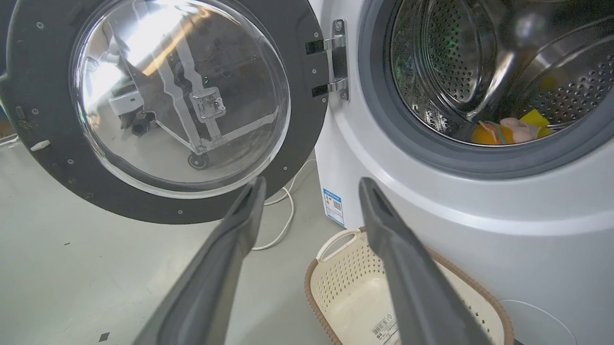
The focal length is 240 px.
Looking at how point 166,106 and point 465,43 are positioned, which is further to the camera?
point 465,43

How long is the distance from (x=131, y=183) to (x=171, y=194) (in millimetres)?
58

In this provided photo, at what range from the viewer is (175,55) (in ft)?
0.955

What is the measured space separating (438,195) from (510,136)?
0.221m

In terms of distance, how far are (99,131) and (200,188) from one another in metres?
0.153

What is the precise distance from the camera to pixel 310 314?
0.530 metres

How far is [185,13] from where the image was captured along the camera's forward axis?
27.6 cm

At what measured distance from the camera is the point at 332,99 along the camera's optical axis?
0.489m

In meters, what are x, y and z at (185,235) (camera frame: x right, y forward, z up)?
(-0.421, 0.813, -0.225)

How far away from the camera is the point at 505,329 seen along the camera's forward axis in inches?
12.63

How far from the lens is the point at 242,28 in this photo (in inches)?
11.52

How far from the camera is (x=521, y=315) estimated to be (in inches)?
14.39

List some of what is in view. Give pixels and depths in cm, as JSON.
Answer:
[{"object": "door", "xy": [168, 96], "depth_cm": 30.8}]

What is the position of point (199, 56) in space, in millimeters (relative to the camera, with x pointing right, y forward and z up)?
(-138, 297, 148)

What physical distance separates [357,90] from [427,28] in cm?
39.3

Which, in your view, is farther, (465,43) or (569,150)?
(465,43)

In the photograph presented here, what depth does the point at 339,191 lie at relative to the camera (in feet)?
2.021

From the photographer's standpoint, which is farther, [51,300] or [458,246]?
[51,300]
